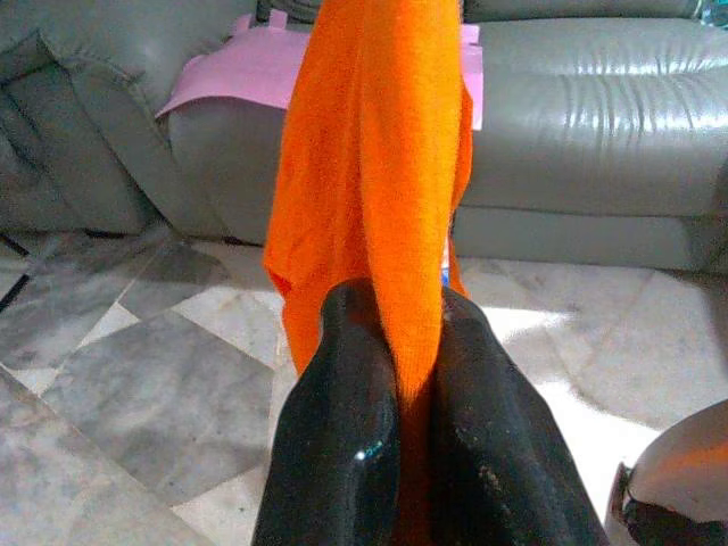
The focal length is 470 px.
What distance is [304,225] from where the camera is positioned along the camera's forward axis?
0.449ft

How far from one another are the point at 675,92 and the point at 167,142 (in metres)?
0.91

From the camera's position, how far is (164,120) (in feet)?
2.69

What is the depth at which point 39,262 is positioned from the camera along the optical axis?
3.861 ft

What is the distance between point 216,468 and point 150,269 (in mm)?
549

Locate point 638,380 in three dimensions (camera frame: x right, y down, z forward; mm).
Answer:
(514, 212, 874)

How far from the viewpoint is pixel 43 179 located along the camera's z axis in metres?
1.00

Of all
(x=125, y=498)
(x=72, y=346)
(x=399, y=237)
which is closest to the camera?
(x=399, y=237)

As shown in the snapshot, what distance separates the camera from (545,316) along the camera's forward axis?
0.98 metres

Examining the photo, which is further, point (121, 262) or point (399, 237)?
point (121, 262)

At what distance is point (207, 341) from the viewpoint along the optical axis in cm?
96.6

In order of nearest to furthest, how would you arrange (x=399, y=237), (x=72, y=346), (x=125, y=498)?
(x=399, y=237) < (x=125, y=498) < (x=72, y=346)

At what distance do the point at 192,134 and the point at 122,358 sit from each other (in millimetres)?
491

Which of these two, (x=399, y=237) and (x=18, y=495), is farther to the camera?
(x=18, y=495)

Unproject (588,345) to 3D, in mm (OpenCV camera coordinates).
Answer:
(444, 153, 929)

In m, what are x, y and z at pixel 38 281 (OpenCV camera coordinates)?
(-0.814, 0.030, 1.129)

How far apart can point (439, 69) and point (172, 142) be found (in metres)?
0.88

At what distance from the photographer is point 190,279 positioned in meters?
1.09

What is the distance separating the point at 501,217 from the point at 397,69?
0.89 m

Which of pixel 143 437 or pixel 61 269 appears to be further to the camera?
pixel 61 269

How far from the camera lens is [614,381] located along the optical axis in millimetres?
878

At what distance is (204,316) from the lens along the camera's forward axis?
3.315 feet
